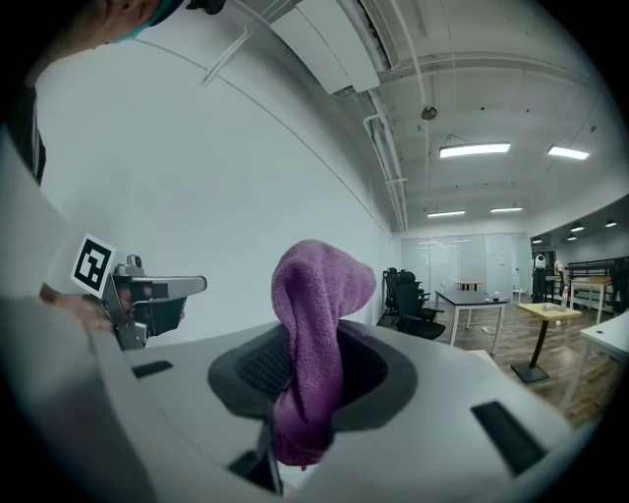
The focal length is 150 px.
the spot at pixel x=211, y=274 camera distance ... 0.476 meters
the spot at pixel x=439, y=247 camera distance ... 3.925 meters
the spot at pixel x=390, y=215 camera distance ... 4.411 meters
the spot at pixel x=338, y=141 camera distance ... 1.572 meters
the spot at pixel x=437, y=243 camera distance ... 3.970 meters
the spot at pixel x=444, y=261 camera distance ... 3.774 meters
